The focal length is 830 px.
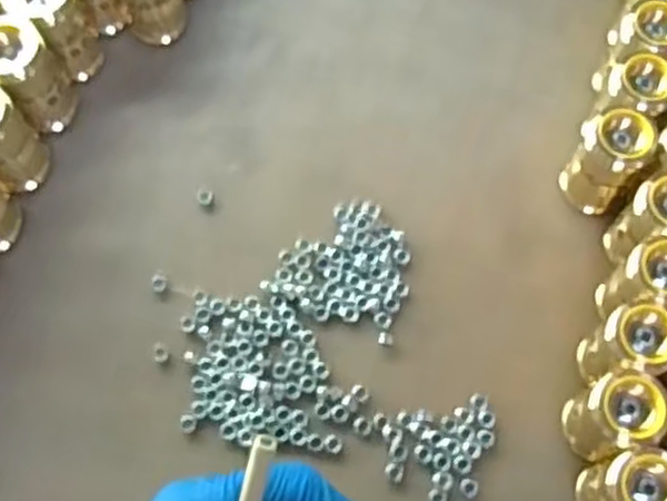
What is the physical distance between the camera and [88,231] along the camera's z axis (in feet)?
1.414

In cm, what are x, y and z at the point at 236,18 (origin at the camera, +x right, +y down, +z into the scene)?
(-5.4, -13.1, 46.9)

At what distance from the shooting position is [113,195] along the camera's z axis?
439 mm

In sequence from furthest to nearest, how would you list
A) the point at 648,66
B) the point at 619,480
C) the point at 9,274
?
1. the point at 9,274
2. the point at 648,66
3. the point at 619,480

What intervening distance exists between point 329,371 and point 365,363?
0.018 metres

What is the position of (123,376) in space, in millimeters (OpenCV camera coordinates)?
(-100, 60, 404)

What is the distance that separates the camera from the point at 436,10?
0.466 m

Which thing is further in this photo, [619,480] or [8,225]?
[8,225]

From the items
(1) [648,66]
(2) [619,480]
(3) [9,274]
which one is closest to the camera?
(2) [619,480]

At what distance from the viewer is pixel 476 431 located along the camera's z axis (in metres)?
0.385

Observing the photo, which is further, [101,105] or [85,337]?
[101,105]

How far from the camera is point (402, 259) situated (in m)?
0.415

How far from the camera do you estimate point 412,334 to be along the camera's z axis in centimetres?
40.5

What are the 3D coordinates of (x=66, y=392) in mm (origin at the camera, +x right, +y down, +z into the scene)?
(-127, 68, 406)

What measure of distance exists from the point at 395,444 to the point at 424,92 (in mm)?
188

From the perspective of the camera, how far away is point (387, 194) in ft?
1.403

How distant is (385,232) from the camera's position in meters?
0.419

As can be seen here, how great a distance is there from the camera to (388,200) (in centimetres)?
42.7

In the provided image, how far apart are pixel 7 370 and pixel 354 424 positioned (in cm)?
17.0

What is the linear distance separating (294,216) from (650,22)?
0.659ft

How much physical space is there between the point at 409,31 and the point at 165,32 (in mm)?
135

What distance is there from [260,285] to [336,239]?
4.4 centimetres

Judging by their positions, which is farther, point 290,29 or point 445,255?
point 290,29
